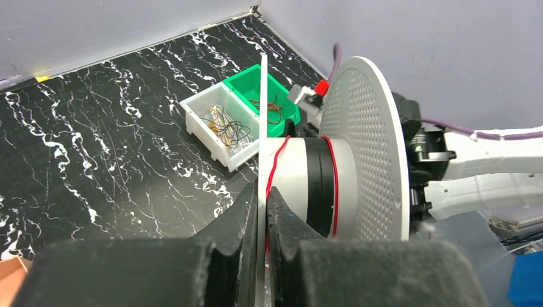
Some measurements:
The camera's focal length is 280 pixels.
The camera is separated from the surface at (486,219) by 0.738 metres.
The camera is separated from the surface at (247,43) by 0.871 metres.
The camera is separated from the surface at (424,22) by 0.637 metres.
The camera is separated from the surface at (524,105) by 0.578 metres.
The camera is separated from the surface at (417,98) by 0.735 metres.
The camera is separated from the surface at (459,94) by 0.657 metres.
